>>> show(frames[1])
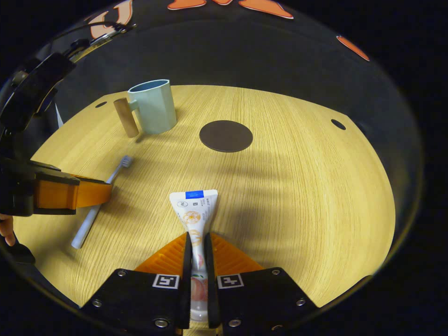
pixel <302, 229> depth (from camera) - 156 mm
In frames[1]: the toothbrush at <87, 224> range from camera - 130 mm
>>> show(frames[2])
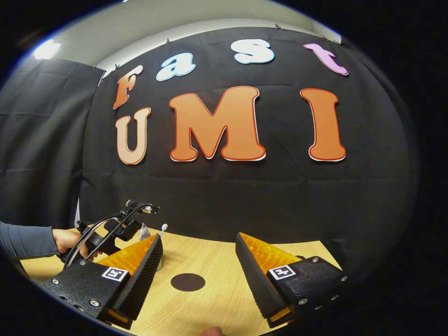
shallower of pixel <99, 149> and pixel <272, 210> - pixel <272, 210>
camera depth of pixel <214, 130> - 504 mm
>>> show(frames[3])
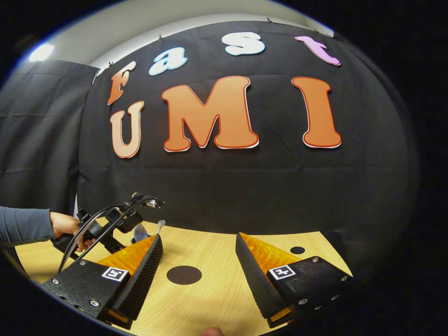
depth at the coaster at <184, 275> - 297 mm
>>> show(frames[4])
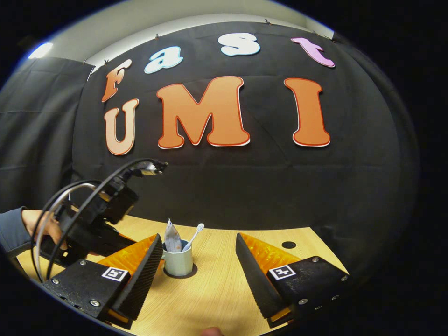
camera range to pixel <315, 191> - 474 mm
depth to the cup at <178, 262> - 274 mm
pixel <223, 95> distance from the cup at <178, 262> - 589 mm
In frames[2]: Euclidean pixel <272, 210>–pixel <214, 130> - 370 mm
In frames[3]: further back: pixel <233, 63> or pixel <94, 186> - pixel <94, 186>
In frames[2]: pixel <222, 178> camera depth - 520 mm
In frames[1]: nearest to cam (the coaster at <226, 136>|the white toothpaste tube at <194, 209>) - the white toothpaste tube
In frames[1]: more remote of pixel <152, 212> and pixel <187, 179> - pixel <187, 179>
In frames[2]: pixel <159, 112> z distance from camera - 578 mm
